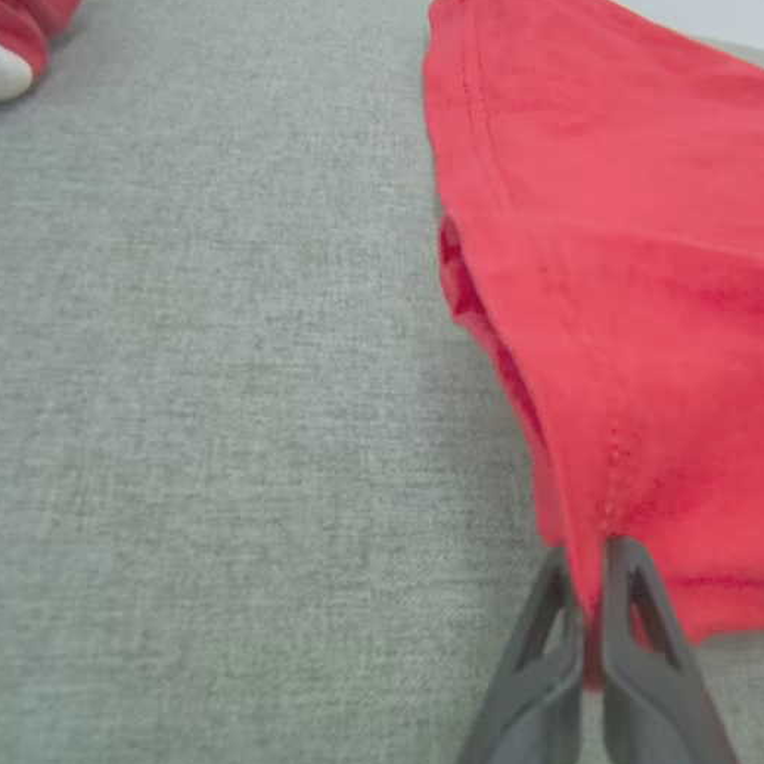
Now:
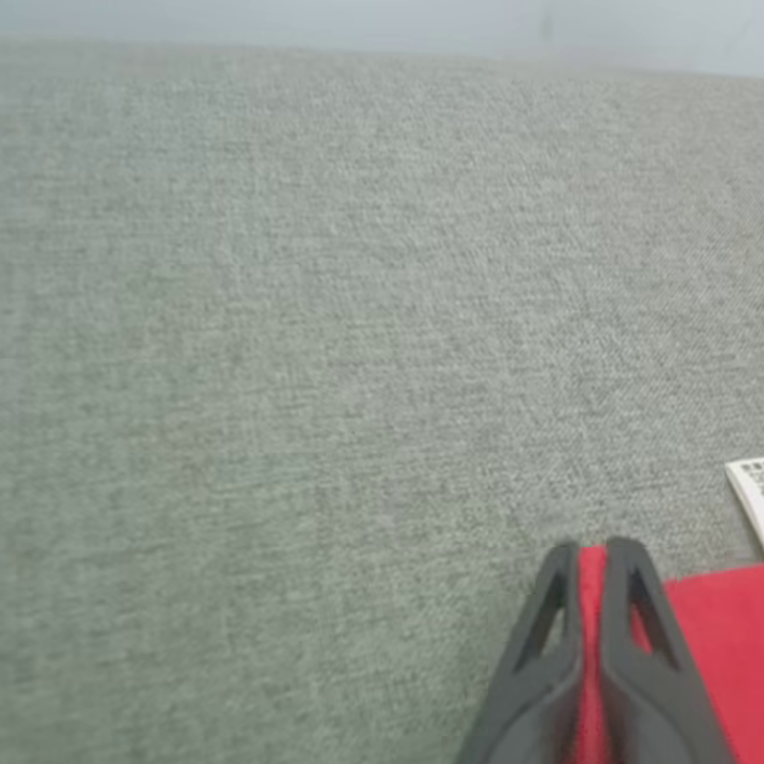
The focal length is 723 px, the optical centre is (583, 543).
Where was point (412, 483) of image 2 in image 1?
[404, 37]
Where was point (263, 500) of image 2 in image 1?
[338, 28]
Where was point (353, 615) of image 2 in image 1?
[363, 53]
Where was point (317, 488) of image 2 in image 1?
[362, 30]
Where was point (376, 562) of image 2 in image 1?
[379, 46]
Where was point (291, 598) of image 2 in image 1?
[340, 45]
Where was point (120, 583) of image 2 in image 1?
[274, 29]
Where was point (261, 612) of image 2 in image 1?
[326, 44]
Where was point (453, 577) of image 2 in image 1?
[411, 56]
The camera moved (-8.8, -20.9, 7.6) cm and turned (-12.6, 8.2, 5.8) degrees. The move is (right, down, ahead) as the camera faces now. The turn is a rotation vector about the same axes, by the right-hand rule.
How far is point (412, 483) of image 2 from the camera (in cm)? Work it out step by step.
Match in image 1: (404, 37)
Lens distortion: too large to triangulate
Depth ≈ 11.6 cm
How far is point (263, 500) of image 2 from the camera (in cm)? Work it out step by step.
Match in image 1: (338, 28)
Lens distortion: too large to triangulate
Depth ≈ 10.8 cm
